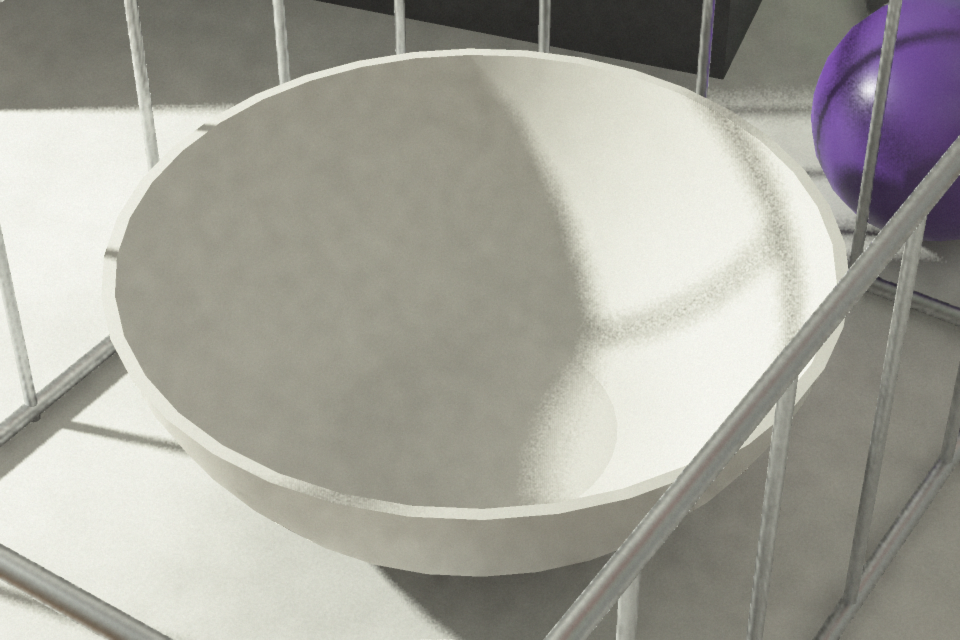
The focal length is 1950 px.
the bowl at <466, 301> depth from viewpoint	51 cm
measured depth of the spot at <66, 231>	55 cm
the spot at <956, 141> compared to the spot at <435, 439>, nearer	The spot at <956, 141>
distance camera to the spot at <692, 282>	49 cm
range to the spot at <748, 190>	48 cm
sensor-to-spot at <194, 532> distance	46 cm
